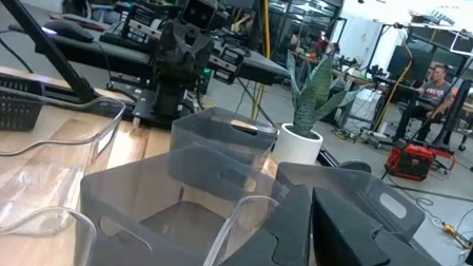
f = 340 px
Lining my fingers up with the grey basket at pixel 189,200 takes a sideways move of 14.1 centimeters left.
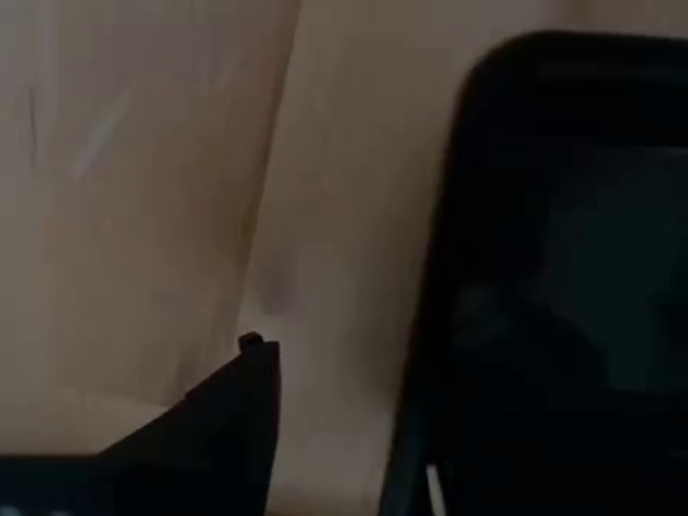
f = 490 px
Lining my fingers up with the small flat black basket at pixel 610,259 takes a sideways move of 5.4 centimeters right.
